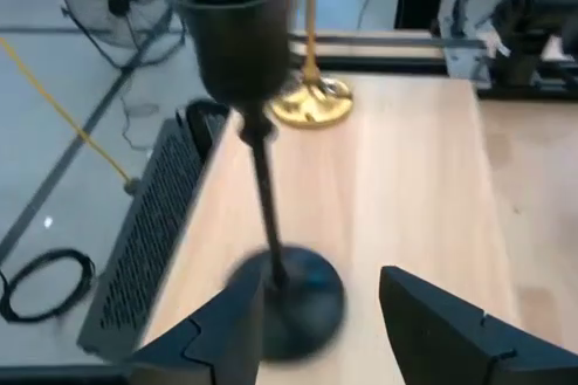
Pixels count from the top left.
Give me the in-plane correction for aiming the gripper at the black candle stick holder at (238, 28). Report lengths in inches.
left by 0.8 inches, then up by 2.6 inches
